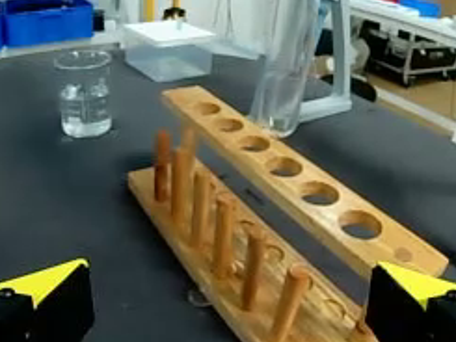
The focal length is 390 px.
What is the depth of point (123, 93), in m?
0.531
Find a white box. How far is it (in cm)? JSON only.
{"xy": [170, 45], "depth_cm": 55.7}
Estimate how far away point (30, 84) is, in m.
0.547
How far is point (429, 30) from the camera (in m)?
1.660
